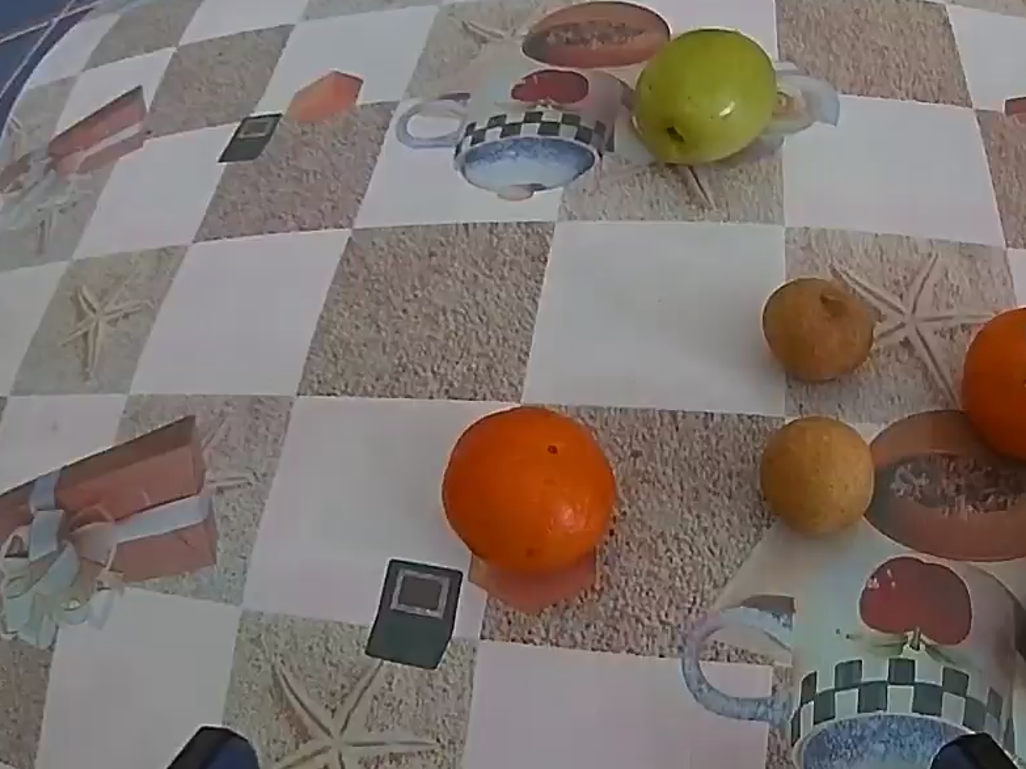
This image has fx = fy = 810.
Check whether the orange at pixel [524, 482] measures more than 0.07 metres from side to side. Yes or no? no
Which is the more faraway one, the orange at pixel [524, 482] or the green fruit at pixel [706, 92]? the green fruit
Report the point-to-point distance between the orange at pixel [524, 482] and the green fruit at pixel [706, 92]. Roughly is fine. 0.12 metres
